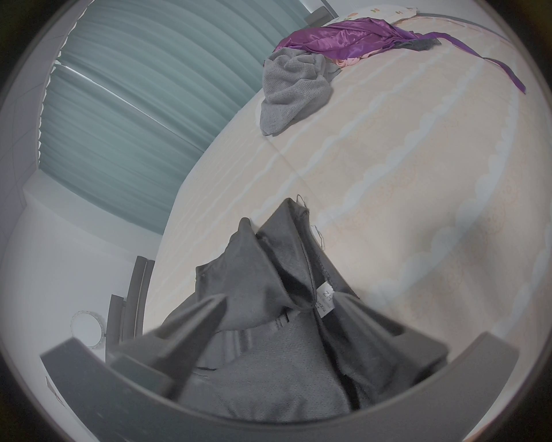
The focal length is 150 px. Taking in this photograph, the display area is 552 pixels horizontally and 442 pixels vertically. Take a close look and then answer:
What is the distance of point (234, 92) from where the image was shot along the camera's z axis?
1.064 meters

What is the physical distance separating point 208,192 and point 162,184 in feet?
5.418

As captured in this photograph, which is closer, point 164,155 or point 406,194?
point 406,194

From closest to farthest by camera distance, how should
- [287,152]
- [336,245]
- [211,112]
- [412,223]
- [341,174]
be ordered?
[412,223], [336,245], [341,174], [287,152], [211,112]

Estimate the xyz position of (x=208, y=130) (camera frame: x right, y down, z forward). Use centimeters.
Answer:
(-66.1, -88.4, 125.5)

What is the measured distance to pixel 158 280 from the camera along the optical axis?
1.656 feet

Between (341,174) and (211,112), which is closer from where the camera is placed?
(341,174)

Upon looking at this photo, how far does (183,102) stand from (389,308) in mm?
1716

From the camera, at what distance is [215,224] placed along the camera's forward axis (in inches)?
11.47

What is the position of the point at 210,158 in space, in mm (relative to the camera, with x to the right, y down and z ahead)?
(-332, -319, 697)

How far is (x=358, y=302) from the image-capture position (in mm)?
73

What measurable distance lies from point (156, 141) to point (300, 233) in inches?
70.76

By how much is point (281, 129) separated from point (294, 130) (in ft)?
0.151

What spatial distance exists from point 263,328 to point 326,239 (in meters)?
0.103

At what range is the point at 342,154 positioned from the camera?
0.148m

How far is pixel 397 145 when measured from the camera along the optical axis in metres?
0.107

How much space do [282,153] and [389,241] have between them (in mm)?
202

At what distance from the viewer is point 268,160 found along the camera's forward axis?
0.251 meters

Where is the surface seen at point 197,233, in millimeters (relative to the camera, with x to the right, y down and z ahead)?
(-192, 32, 341)

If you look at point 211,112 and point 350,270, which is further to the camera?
point 211,112

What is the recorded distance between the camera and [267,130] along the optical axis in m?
0.279

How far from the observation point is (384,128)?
4.80 inches

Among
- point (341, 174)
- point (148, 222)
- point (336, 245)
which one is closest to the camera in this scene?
point (336, 245)
